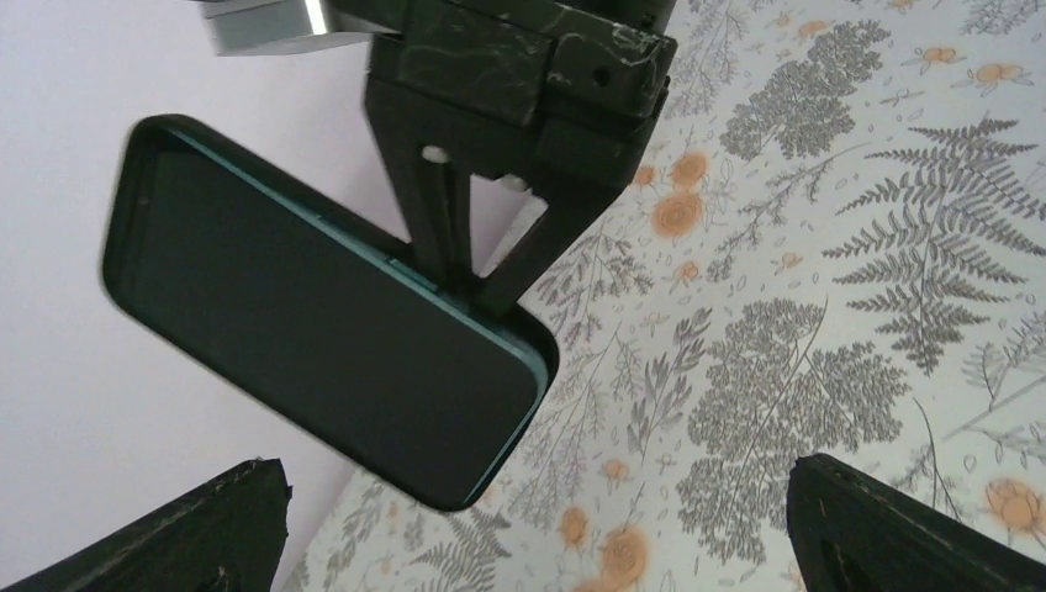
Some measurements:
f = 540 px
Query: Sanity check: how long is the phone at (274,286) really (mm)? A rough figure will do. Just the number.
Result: 148
